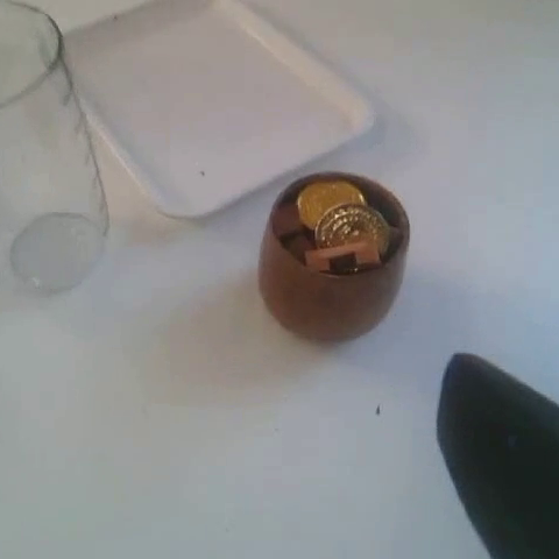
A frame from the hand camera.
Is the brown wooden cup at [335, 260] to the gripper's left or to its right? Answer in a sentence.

In the photo, the brown wooden cup at [335, 260] is found to the right of the gripper.

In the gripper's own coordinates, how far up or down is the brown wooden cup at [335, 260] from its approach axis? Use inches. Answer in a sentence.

The TCP, moving up or down in gripper coordinates to center on the brown wooden cup at [335, 260], needs to go 0.8 in down.

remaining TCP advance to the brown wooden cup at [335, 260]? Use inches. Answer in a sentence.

Measured along the approach axis, the fingertips are short of the brown wooden cup at [335, 260] by 5.7 in.

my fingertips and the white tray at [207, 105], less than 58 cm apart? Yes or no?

Yes.

